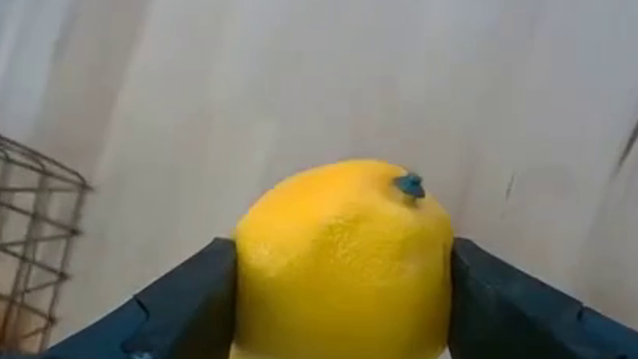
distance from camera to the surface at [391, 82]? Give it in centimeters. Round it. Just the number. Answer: 23
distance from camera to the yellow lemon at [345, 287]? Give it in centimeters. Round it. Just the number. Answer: 9
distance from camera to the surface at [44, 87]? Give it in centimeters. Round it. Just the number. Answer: 28
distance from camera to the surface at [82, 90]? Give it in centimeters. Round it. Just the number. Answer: 27
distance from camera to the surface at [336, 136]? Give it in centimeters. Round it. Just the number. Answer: 24
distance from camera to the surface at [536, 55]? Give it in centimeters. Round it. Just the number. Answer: 22
